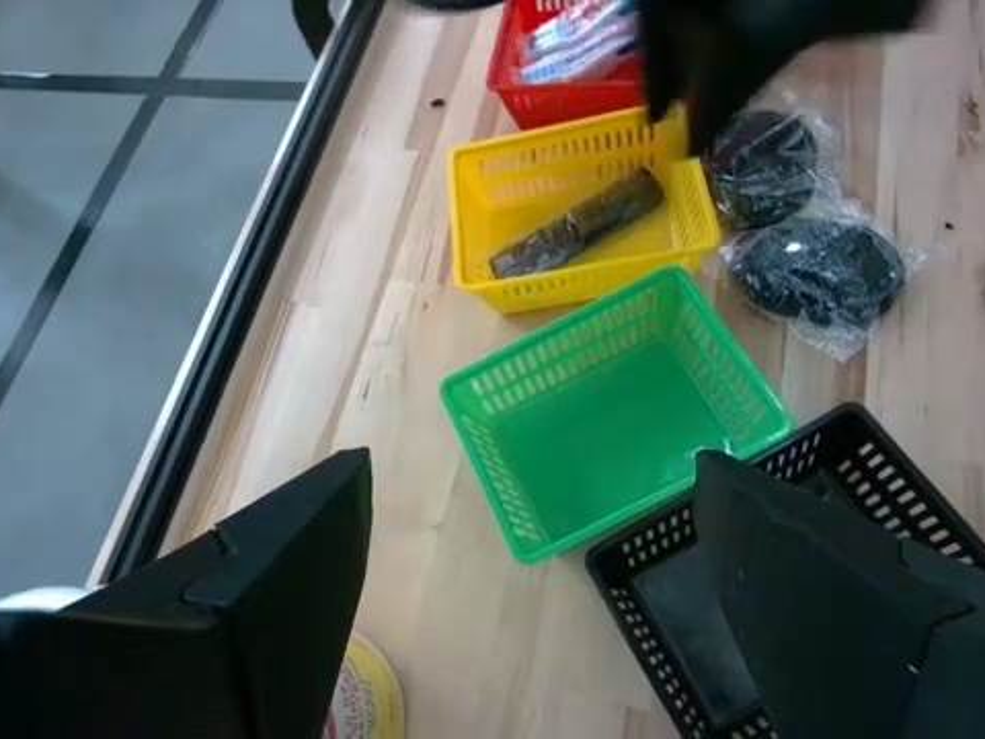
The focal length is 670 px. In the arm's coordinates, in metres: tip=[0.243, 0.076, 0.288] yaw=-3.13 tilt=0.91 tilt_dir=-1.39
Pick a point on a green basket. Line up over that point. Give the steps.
Green basket: pixel (589, 407)
Where the gripper would land: (612, 688)
Offset right in the image ~ 0.003 m
Offset up in the image ~ 0.154 m
Image right, in the arm's axes = (cos(yaw), sin(yaw)) = (cos(-3.13), sin(-3.13)) = (-1.000, -0.012)
Image up, in the arm's axes = (-sin(yaw), cos(yaw)) = (0.012, -1.000)
Move = offset right * image right + offset up * image up = 0.003 * (-1.000, -0.012) + 0.154 * (0.012, -1.000) = (-0.001, -0.154) m
Target = tip + move = (0.243, 0.076) + (-0.001, -0.154) = (0.242, -0.078) m
Distance to move = sqrt((-0.001)**2 + (-0.154)**2) = 0.154 m
Lined up to begin with (within 0.02 m)? 0.154 >= 0.02, so no
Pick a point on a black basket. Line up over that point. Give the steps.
Black basket: pixel (842, 458)
Where the gripper would land: (612, 688)
Offset right in the image ~ 0.131 m
Offset up in the image ~ 0.102 m
Image right, in the arm's axes = (cos(yaw), sin(yaw)) = (cos(-3.13), sin(-3.13)) = (-1.000, -0.012)
Image up, in the arm's axes = (-sin(yaw), cos(yaw)) = (0.012, -1.000)
Move = offset right * image right + offset up * image up = 0.131 * (-1.000, -0.012) + 0.102 * (0.012, -1.000) = (-0.130, -0.104) m
Target = tip + move = (0.243, 0.076) + (-0.130, -0.104) = (0.113, -0.028) m
Distance to move = sqrt((-0.130)**2 + (-0.104)**2) = 0.166 m
Lined up to begin with (within 0.02 m)? 0.166 >= 0.02, so no
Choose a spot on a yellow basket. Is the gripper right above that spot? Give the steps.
Yellow basket: pixel (522, 175)
Where the gripper would land: (612, 688)
Offset right in the image ~ -0.025 m
Offset up in the image ~ 0.314 m
Image right, in the arm's axes = (cos(yaw), sin(yaw)) = (cos(-3.13), sin(-3.13)) = (-1.000, -0.012)
Image up, in the arm's axes = (-sin(yaw), cos(yaw)) = (0.012, -1.000)
Move = offset right * image right + offset up * image up = -0.025 * (-1.000, -0.012) + 0.314 * (0.012, -1.000) = (0.029, -0.314) m
Target = tip + move = (0.243, 0.076) + (0.029, -0.314) = (0.272, -0.238) m
Distance to move = sqrt(0.029**2 + (-0.314)**2) = 0.315 m
Lined up (within 0.02 m)? 0.315 >= 0.02, so no
